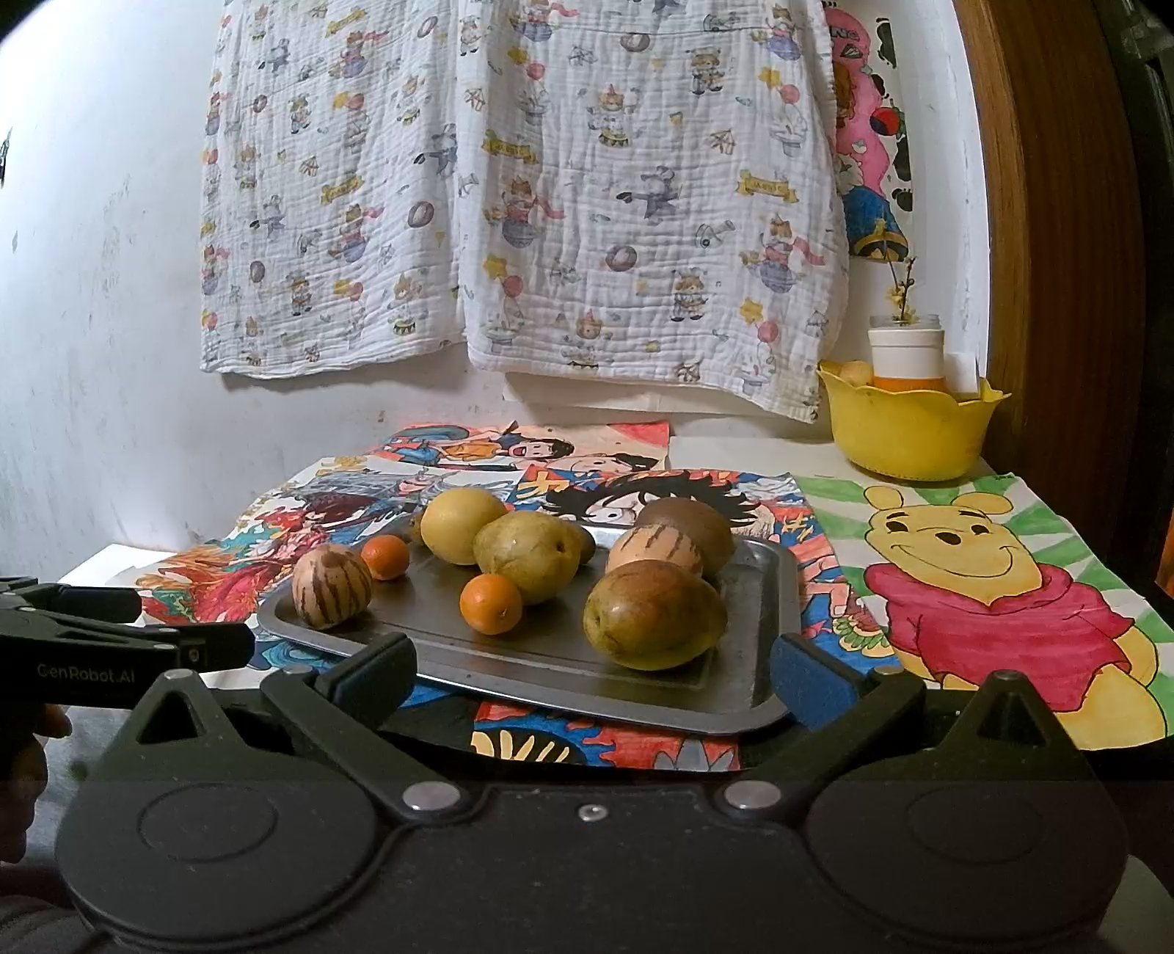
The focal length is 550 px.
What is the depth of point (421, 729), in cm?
21.8
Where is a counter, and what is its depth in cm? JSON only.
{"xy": [742, 448], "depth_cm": 62.7}
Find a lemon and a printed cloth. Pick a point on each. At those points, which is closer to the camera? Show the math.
Lemon: pixel (464, 525), depth ≈ 35.6 cm
Printed cloth: pixel (529, 184), depth ≈ 56.5 cm
Compare the depths: 35.6 < 56.5
Answer: lemon
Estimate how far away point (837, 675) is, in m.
0.09
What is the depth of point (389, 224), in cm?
62.1
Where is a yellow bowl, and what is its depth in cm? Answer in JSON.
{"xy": [910, 434], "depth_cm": 45.0}
